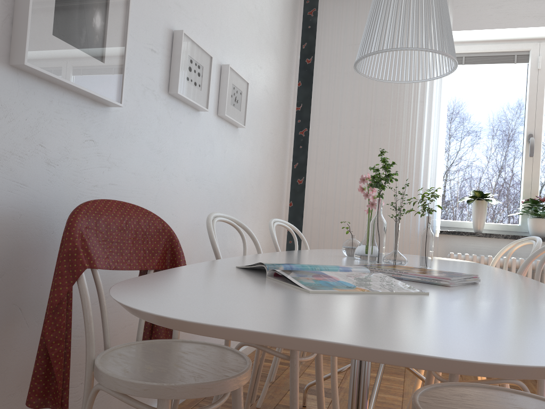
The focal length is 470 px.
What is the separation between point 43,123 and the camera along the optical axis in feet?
4.47

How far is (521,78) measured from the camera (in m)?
3.66

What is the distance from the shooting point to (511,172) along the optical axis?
12.0ft

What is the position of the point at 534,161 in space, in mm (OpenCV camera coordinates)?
(1980, -387, 3572)

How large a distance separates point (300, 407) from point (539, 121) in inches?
110

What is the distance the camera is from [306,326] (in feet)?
1.80

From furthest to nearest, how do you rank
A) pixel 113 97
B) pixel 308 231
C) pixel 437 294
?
pixel 308 231 → pixel 113 97 → pixel 437 294

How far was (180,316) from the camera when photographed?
1.82 feet

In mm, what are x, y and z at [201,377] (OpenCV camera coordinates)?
(-170, 393, 1127)

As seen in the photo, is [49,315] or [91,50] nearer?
[49,315]

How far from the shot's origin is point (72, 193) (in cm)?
149

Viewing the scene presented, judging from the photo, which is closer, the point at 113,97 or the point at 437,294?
the point at 437,294

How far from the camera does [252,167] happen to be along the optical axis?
121 inches

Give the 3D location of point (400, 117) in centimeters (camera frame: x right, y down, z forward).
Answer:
(97, -72, 359)

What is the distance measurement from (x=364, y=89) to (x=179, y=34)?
2.02 metres

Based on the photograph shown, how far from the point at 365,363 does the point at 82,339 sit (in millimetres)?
1013

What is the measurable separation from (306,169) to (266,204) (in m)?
0.65

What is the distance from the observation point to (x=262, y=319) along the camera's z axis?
57cm

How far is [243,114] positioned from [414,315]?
2216mm

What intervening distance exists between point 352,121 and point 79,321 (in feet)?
8.83

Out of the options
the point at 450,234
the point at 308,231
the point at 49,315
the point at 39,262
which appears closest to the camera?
the point at 49,315

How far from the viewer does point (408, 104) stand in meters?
3.56

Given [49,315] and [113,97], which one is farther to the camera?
[113,97]
